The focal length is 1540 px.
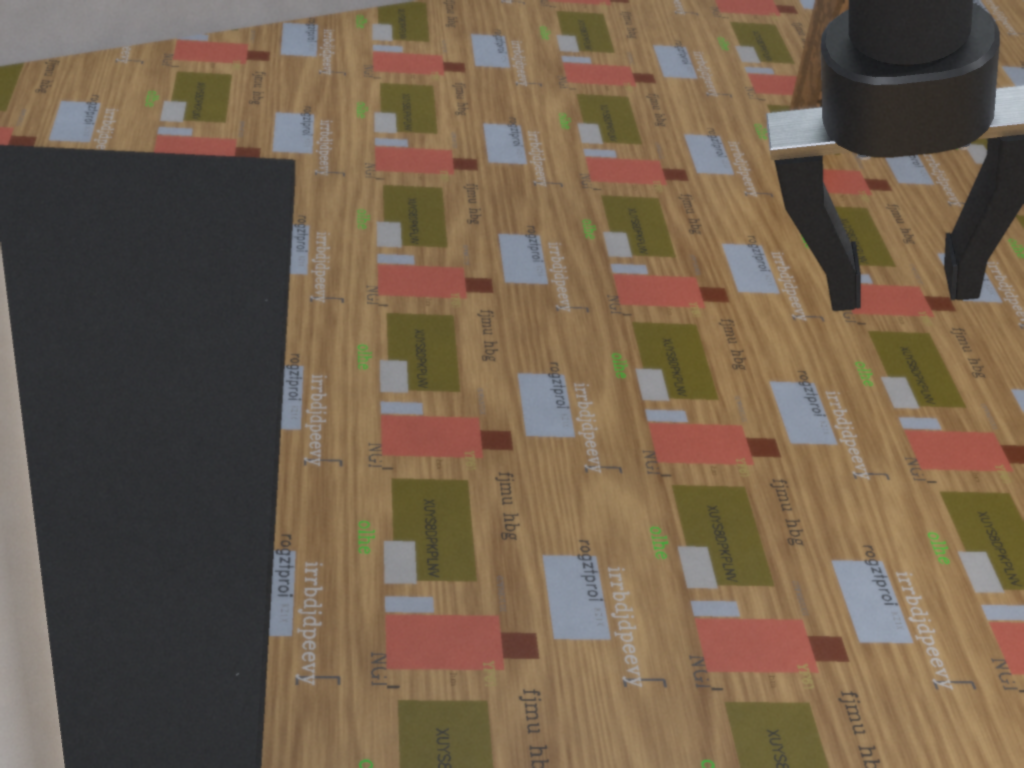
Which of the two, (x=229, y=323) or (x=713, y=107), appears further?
(x=713, y=107)

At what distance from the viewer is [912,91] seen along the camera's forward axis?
51.6 cm

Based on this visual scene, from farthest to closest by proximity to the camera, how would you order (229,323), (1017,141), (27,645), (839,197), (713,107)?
(713,107), (839,197), (229,323), (1017,141), (27,645)

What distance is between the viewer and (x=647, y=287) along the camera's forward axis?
7.474ft

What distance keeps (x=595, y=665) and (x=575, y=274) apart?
769mm

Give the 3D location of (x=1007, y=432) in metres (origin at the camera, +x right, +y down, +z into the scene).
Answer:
(0.671, 0.066, 2.087)

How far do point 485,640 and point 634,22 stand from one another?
5.519ft

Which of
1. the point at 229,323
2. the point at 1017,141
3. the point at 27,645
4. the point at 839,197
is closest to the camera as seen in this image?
the point at 27,645

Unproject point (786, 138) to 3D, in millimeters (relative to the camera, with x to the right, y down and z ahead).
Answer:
(99, -89, 557)

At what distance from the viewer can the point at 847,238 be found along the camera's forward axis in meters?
0.606

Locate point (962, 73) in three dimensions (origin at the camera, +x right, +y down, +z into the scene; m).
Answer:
(0.150, -0.103, 0.512)

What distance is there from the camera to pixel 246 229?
3.308 ft

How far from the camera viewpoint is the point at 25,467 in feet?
0.972

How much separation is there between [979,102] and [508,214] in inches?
74.46

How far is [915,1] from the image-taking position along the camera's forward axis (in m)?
0.494

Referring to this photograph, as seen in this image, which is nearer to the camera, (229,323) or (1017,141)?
(1017,141)

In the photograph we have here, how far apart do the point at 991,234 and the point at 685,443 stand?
55.99 inches

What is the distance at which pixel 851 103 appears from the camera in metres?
0.527

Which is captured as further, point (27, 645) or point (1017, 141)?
point (1017, 141)

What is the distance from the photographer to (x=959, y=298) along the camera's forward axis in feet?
1.994

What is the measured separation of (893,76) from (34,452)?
505 millimetres

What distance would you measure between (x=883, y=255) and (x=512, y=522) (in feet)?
2.948

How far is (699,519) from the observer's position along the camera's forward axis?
1882 mm
